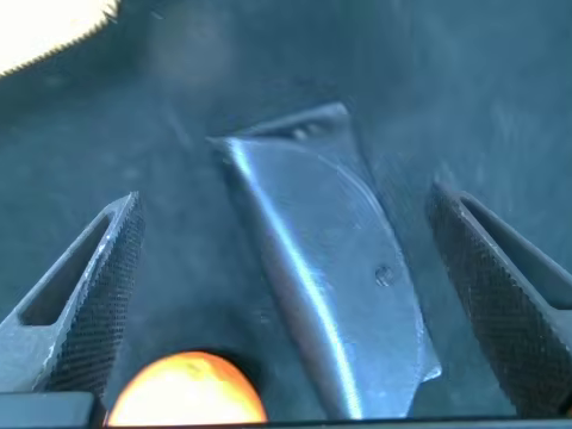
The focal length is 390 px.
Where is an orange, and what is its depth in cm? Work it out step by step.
Location: (191, 391)
Opposite edges: (124, 390), (252, 386)
Size in pixels = √((252 - 124)² + (390 - 386)²) = 128 px
Actual size ≈ 5.9 cm
Depth = focal length × actual size / size in pixels = 390 × 5.9 / 128 = 18.0 cm
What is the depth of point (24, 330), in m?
0.072
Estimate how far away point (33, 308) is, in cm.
7.7
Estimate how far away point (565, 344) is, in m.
0.062
